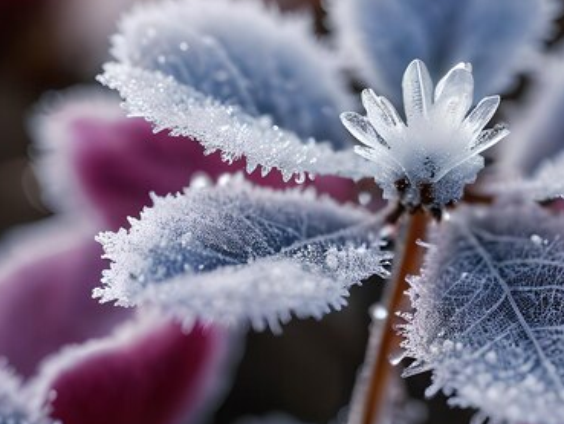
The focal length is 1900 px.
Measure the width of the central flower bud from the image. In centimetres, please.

about 1.1 cm

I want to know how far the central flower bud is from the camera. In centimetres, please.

about 14.2 cm

